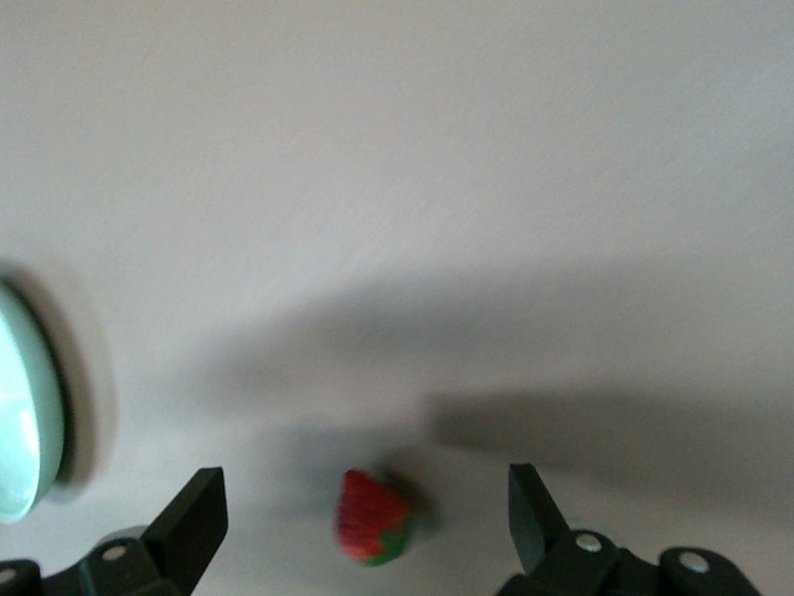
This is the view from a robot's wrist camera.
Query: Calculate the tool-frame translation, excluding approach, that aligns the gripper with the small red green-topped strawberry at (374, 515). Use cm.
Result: right by 0.1 centimetres, then down by 2.7 centimetres
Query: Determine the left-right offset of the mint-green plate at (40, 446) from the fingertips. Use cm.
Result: left by 21.8 centimetres
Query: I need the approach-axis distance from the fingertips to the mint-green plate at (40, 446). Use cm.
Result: 13.8 centimetres
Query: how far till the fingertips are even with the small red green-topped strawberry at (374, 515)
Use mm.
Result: 21 millimetres
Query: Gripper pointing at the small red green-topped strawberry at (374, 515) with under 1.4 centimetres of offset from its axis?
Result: no
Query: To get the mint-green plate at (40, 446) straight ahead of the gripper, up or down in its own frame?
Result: down
